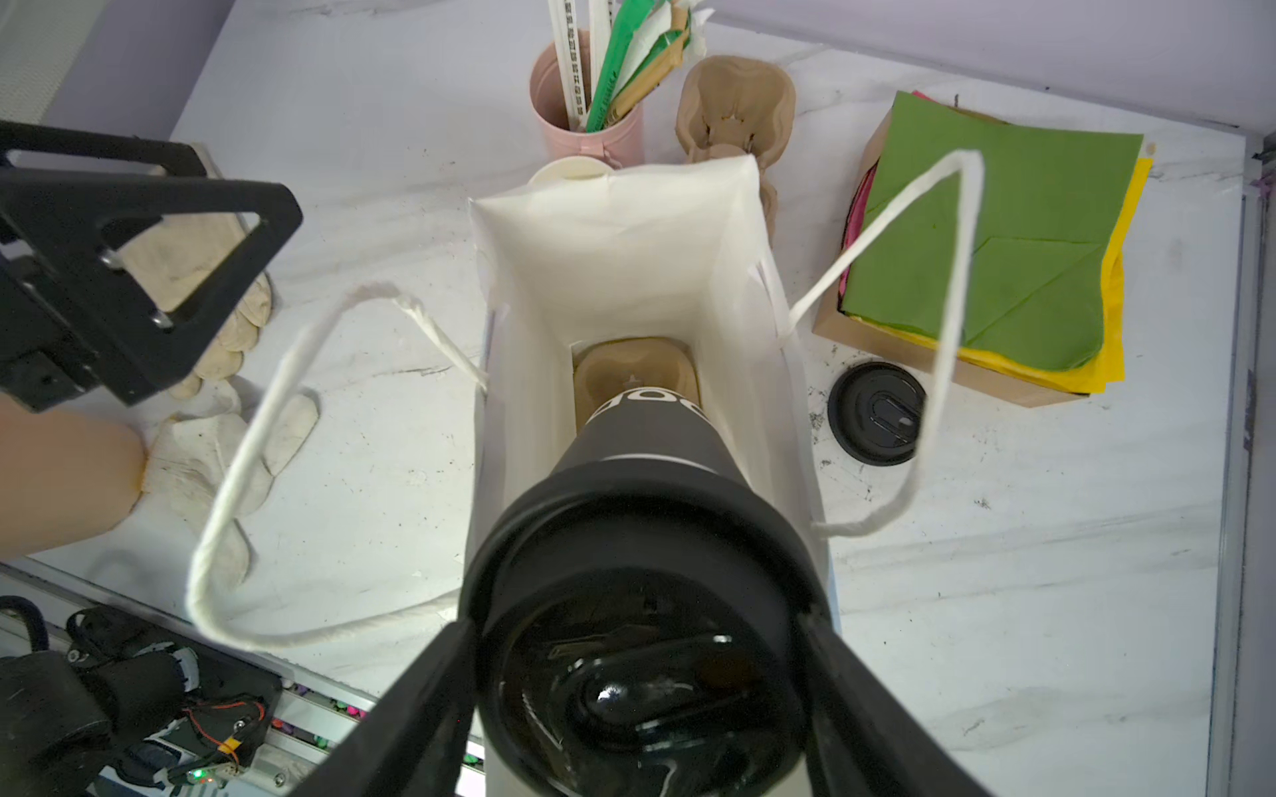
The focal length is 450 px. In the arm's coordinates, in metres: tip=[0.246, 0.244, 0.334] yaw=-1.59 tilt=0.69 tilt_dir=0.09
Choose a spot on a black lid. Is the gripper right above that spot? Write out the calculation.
Black lid: at (874, 396)
Where the gripper would land: (625, 641)
Offset right in the image ≈ 0.196 m
Offset up in the image ≈ 0.104 m
Image right, in the arm's axes = (cos(yaw), sin(yaw)) = (cos(-1.59), sin(-1.59)) = (-0.019, -1.000)
Image up, in the arm's axes = (-sin(yaw), cos(yaw)) = (1.000, -0.019)
Move = offset right × image right + offset up × image up = 0.196 × (-0.019, -1.000) + 0.104 × (1.000, -0.019) = (0.100, -0.198) m
New position = tip + move = (0.246, 0.244) + (0.100, -0.198) = (0.346, 0.046) m
Length of the move = √(0.100² + (-0.198)²) = 0.222 m
Lined up (within 0.02 m)? 0.222 ≥ 0.02, so no
